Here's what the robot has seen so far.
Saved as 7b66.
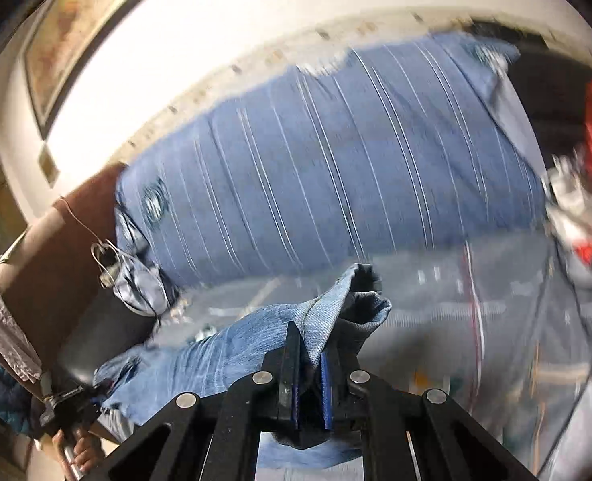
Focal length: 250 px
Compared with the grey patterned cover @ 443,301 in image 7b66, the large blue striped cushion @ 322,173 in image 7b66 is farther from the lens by 16.7 centimeters.
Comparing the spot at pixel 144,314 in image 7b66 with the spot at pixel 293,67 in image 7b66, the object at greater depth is the spot at pixel 144,314 in image 7b66.
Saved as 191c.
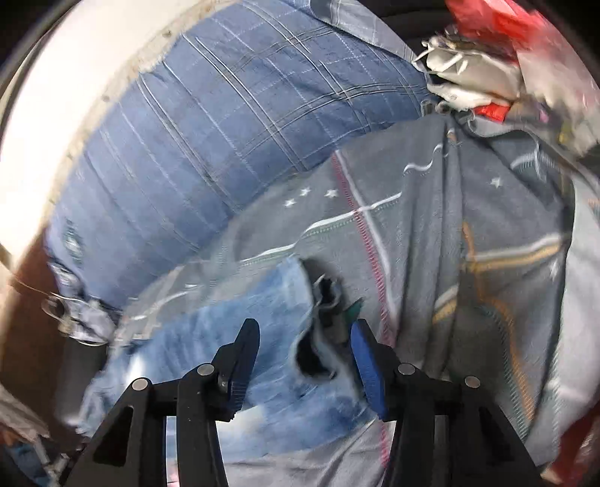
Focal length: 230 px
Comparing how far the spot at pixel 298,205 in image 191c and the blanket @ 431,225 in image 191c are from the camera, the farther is the spot at pixel 298,205 in image 191c.
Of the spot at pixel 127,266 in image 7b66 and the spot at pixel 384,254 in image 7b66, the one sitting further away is the spot at pixel 127,266 in image 7b66.
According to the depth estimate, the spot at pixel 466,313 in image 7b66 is 30.5 centimeters from the camera.
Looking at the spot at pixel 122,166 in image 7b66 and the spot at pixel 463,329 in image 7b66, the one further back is the spot at pixel 122,166 in image 7b66.
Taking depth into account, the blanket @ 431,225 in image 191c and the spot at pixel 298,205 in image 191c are 19.2 centimeters apart.
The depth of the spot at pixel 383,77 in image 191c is 30.4 centimeters.
